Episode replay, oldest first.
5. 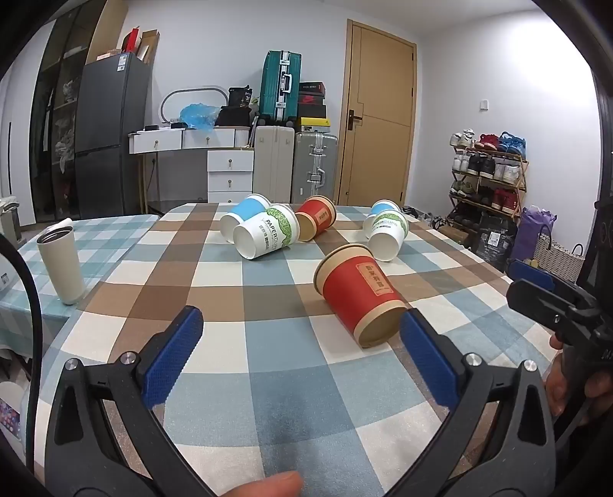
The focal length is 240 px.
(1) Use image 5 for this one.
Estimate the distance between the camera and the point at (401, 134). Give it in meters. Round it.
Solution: It's about 2.41 m away.
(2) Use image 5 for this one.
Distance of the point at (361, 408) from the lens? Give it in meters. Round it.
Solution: About 0.14 m.
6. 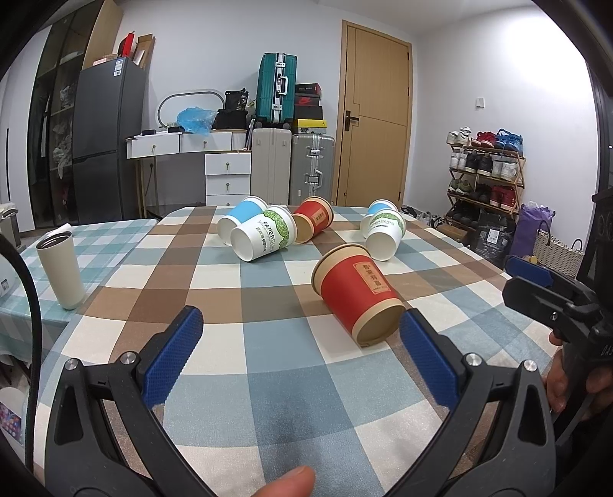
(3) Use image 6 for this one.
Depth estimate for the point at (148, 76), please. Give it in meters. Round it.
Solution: Roughly 1.47 m from the viewpoint.
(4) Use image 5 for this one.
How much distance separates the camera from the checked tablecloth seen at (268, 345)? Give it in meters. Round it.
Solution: The checked tablecloth seen at (268, 345) sits about 0.20 m away.
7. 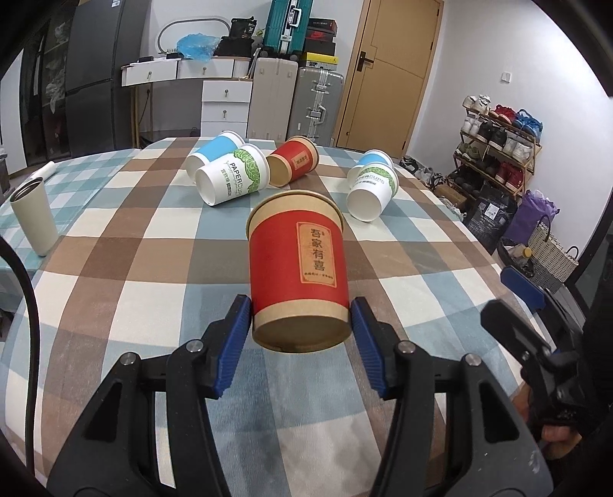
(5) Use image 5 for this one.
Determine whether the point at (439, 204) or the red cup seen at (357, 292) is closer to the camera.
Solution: Should be the red cup seen at (357, 292).
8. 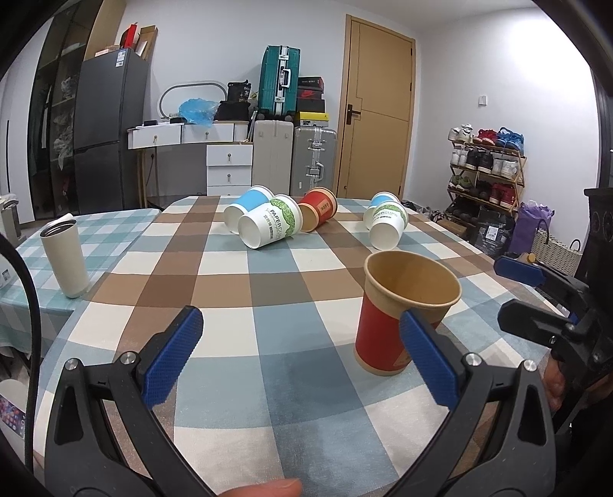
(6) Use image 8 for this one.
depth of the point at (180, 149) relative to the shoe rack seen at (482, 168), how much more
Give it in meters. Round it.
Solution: Looks like 0.51 m.
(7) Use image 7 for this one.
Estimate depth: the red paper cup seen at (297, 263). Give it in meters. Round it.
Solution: Estimated at 0.12 m.
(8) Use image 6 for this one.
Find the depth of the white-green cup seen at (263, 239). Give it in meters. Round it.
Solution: Maybe 0.33 m.
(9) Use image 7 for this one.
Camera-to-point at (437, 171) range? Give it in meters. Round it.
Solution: It's roughly 2.08 m from the lens.
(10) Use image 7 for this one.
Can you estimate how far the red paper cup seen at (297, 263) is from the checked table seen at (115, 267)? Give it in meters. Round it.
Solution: They're about 0.20 m apart.
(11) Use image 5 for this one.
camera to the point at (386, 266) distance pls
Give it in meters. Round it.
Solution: Estimated at 0.36 m.
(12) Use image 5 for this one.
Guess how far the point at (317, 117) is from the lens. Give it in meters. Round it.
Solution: It's about 1.76 m away.
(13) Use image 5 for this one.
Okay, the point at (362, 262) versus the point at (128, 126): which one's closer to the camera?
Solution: It looks like the point at (362, 262) is nearer.
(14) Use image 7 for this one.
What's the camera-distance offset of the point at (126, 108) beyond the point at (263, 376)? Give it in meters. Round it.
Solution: It's 1.14 m deeper.
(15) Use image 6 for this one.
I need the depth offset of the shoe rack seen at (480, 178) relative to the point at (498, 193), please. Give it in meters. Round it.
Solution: My estimate is 0.25 m.
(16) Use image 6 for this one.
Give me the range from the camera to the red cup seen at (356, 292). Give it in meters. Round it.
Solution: Maybe 0.20 m.
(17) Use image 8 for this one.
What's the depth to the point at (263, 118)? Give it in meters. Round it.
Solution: Close to 1.61 m.
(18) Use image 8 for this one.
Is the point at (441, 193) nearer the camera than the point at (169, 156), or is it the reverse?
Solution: It looks like the point at (169, 156) is nearer.
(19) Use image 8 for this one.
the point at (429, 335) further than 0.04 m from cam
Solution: Yes.
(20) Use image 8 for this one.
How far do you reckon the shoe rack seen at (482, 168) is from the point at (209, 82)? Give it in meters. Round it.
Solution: 2.37 m
